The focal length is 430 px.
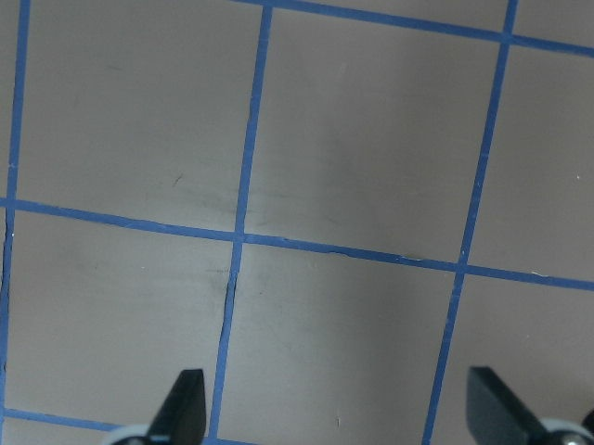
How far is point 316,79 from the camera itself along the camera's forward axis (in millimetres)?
434

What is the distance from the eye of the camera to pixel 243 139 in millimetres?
442

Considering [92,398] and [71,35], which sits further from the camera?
[92,398]

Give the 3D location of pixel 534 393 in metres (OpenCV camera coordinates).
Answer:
(0.262, 0.193, 0.480)

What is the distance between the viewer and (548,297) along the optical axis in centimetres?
46.6

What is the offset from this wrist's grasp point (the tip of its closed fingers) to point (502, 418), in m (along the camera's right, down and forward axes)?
(0.044, -0.003, -0.041)

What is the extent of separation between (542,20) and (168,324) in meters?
0.50

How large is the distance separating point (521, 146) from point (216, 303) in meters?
0.36

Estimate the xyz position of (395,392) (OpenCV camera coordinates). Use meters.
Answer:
(0.106, 0.191, 0.479)

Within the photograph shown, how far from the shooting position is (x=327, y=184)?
44.8 cm

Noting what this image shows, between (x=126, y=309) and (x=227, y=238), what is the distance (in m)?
0.14

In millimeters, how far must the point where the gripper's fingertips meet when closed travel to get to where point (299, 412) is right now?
357

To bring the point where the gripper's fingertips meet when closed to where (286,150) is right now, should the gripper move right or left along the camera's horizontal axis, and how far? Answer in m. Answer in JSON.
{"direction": "left", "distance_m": 0.027}

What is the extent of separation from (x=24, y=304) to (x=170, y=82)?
28.7 cm

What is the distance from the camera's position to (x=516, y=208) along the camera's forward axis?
17.81 inches

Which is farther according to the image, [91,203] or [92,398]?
[92,398]

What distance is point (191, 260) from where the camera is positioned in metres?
0.46

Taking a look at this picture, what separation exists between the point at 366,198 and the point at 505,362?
9.48 inches

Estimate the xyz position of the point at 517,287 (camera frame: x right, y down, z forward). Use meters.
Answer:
(0.234, 0.072, 0.464)

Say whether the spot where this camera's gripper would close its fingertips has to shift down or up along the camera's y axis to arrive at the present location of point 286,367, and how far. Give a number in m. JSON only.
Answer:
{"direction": "down", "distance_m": 0.103}

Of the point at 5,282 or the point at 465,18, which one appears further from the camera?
the point at 5,282

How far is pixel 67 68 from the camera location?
43.1 centimetres

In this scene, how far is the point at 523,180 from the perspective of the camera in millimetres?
448

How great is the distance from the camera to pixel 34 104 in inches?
17.16

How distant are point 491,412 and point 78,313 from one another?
0.45 metres
